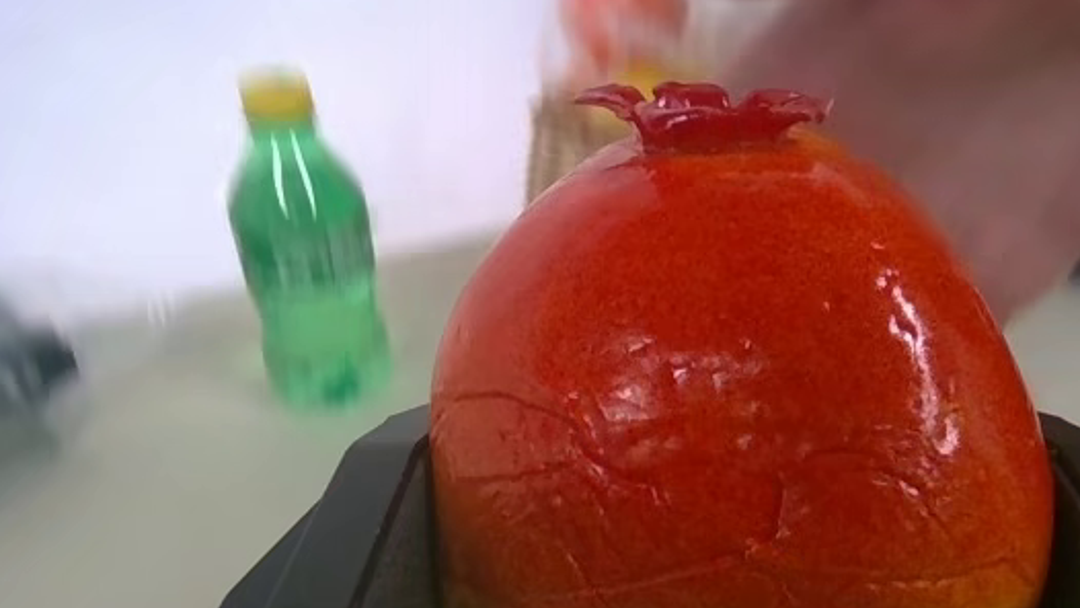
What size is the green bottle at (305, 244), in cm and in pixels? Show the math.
Physical span ~ 16.3 cm
Opposite edges: (264, 77), (345, 404)
Span in pixels = sqrt((345 - 264)**2 + (404 - 77)**2) = 337 px
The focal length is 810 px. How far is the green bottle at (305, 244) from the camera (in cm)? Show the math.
Depth = focal length * physical span / span in pixels = 810 * 16.3 / 337 = 39.2 cm
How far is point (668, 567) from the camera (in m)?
0.067
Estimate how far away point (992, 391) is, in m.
0.071
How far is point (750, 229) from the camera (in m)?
0.071
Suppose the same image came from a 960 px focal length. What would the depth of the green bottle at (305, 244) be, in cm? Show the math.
Depth = focal length * physical span / span in pixels = 960 * 16.3 / 337 = 46.4 cm
